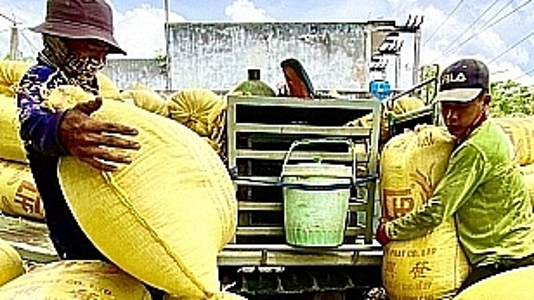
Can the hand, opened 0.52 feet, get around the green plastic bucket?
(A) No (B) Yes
(A) No
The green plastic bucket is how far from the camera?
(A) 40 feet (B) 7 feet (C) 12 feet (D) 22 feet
(C) 12 feet
